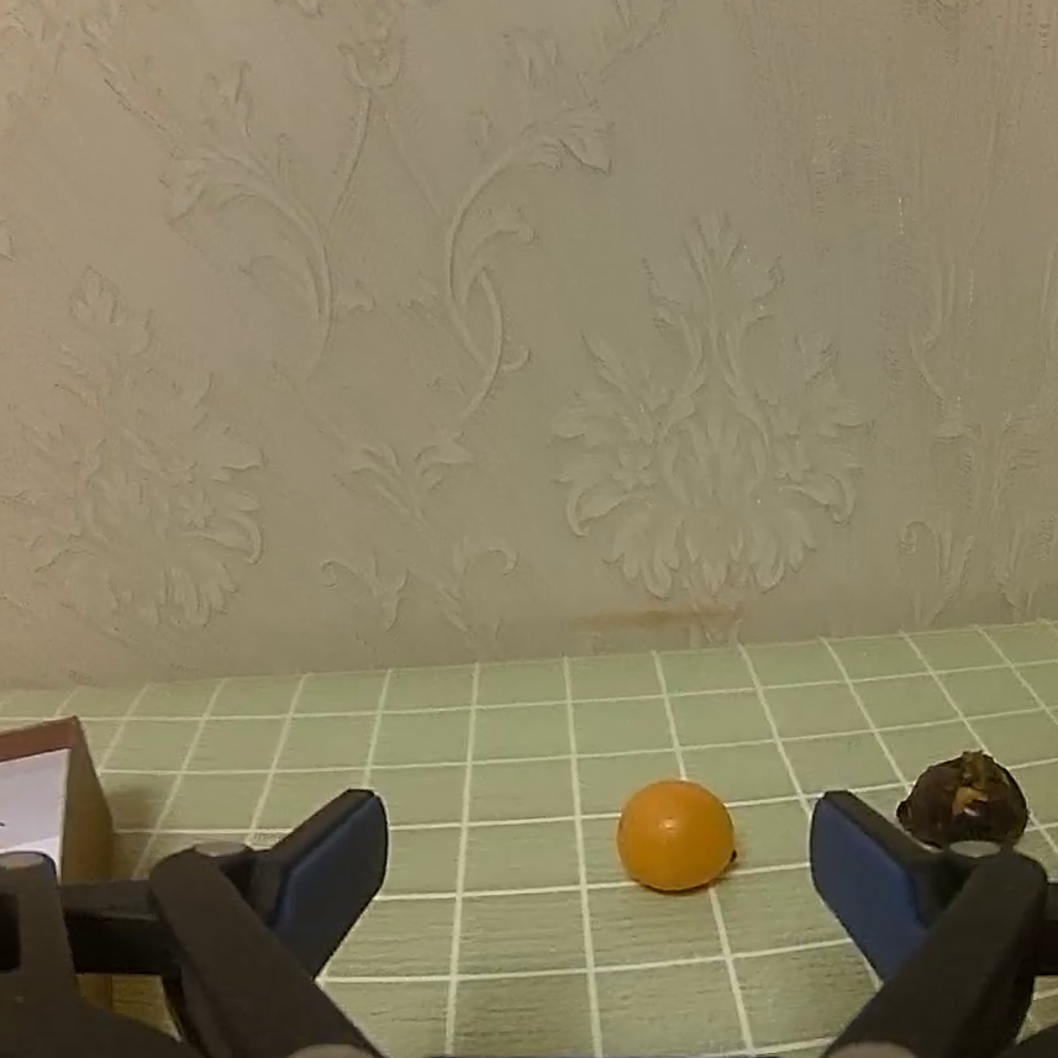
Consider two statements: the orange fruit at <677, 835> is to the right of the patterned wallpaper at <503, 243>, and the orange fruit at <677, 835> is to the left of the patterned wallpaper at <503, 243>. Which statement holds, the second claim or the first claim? The first claim.
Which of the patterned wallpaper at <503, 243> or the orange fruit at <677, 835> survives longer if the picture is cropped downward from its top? The orange fruit.
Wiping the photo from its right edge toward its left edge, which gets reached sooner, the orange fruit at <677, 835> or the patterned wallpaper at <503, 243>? The orange fruit.
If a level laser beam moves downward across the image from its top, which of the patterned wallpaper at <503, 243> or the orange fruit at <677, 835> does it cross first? The patterned wallpaper.
